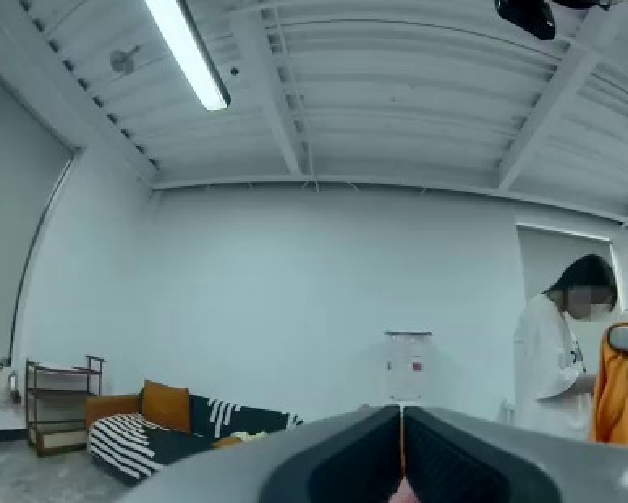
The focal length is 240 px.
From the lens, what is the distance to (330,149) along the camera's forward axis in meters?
2.15

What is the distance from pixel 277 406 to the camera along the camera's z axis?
1718mm

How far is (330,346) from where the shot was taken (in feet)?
5.86

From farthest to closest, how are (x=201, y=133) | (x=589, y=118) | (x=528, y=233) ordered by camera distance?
1. (x=201, y=133)
2. (x=528, y=233)
3. (x=589, y=118)

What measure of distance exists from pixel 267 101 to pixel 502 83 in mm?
1516

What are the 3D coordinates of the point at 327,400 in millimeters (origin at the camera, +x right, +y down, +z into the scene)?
(46, 1097, 1638)

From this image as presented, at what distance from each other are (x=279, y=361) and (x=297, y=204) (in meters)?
1.39

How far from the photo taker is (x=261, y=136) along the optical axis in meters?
2.17

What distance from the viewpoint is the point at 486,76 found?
3.726 ft

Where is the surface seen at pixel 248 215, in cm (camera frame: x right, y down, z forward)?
(-63.3, -34.2, 245.8)

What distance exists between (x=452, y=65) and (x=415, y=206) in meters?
1.18

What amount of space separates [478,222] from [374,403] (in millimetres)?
1800

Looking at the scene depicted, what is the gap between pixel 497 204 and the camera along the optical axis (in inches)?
73.88

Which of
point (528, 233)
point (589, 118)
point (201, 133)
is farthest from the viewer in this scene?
point (201, 133)

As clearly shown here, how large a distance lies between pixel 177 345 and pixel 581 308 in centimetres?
281.6

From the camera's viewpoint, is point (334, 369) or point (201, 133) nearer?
point (334, 369)

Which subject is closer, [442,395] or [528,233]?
[442,395]

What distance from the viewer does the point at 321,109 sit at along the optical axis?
5.858 feet

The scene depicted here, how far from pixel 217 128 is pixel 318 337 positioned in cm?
196.6

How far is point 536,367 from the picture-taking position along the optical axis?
0.50 metres

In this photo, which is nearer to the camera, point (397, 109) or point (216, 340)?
point (397, 109)

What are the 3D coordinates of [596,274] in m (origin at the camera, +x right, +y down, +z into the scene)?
(0.965, 0.044, 0.478)

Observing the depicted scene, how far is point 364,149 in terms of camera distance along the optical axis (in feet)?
6.72
